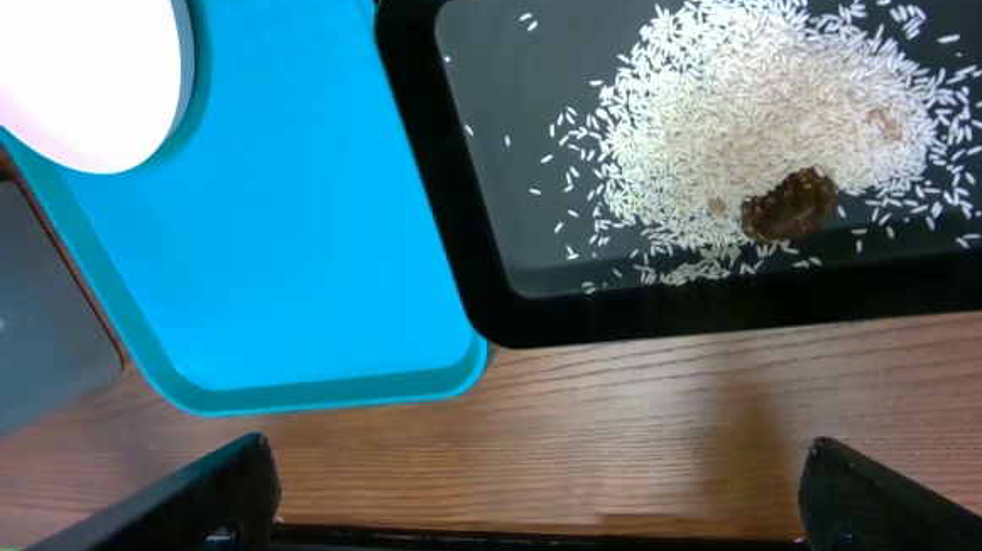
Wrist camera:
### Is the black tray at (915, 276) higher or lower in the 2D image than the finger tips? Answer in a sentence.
In the 2D image, the black tray at (915, 276) appears higher than the finger tips.

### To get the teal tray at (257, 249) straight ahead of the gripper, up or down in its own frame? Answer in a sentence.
In the gripper's frame, the vertical direction toward the teal tray at (257, 249) is down.

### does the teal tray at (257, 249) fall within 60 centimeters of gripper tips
yes

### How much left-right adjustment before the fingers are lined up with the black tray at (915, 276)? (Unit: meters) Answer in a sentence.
The left/right displacement of the black tray at (915, 276) relative to the tool tip is 0.177 meters right.

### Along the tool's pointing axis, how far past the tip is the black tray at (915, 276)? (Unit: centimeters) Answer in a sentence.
The remaining forward travel before the fingers are even with the black tray at (915, 276) is 16.0 centimeters.

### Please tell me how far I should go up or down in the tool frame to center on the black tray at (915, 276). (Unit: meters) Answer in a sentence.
The up/down offset of the black tray at (915, 276) from the tool axis, in the gripper frame, is 0.040 meters down.

